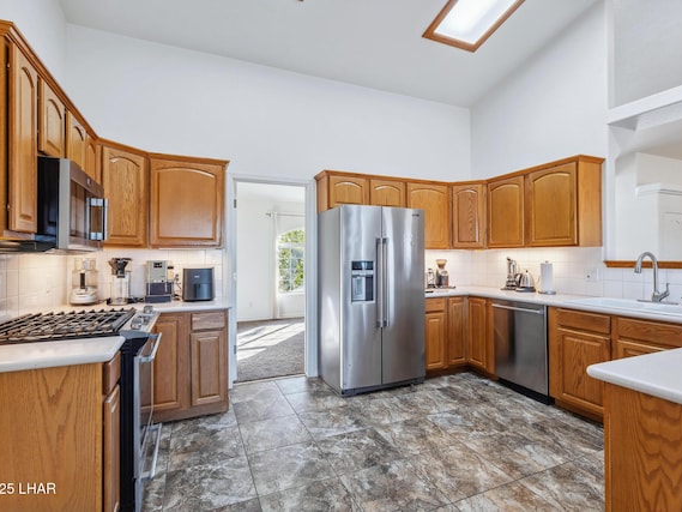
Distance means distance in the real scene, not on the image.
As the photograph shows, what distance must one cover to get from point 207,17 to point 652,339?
13.7ft

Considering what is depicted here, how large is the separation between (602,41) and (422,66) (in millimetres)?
1631

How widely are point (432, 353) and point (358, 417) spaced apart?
3.94 feet

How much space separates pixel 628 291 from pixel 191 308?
142 inches

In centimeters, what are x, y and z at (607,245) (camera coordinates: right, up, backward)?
(240, 10, -309)

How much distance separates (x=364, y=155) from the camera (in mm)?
4094

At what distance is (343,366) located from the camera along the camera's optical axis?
3.18 metres

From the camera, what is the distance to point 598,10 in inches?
121

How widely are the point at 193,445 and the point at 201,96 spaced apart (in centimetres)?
304

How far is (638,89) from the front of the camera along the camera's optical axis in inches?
116

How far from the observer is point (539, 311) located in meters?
2.98

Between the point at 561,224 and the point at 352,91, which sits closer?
the point at 561,224

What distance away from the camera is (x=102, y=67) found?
315 cm

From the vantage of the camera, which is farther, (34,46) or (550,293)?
(550,293)

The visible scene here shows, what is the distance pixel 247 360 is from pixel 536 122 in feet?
14.1

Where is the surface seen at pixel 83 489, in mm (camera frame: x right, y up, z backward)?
(-1030, -937, -1448)

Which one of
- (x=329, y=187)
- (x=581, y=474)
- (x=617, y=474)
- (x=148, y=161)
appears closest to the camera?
(x=617, y=474)

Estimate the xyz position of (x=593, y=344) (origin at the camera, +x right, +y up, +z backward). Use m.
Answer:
(1.91, -0.67, -2.58)

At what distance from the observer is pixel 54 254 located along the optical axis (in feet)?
8.73

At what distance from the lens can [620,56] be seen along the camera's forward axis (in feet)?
9.82

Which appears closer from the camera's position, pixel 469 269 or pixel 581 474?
pixel 581 474

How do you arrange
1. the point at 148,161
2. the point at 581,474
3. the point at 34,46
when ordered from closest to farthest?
the point at 581,474
the point at 34,46
the point at 148,161

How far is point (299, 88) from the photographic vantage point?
3823 millimetres
